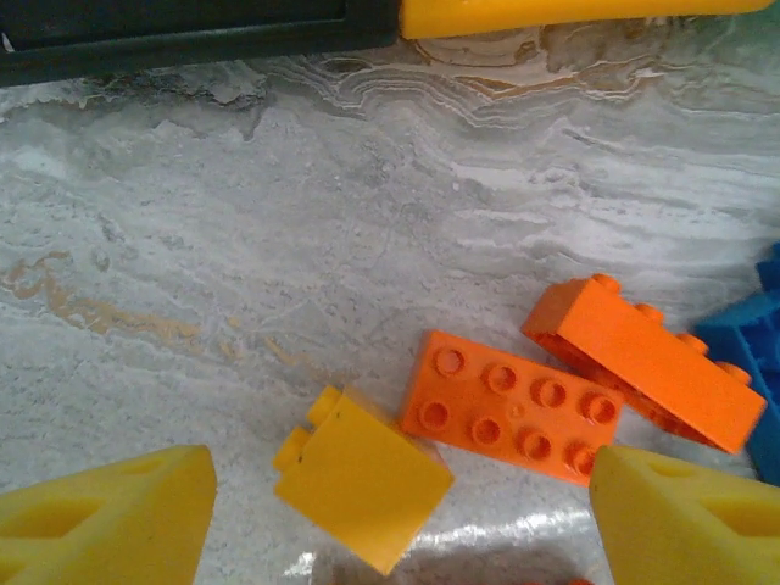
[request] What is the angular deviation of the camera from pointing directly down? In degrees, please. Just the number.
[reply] 5
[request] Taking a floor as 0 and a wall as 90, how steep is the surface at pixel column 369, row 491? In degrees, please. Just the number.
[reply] 1
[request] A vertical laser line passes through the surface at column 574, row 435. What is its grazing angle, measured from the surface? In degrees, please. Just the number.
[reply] 88
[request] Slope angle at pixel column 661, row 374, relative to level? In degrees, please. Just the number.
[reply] 2
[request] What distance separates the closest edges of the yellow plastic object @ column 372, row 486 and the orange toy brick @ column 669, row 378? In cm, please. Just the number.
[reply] 4.6
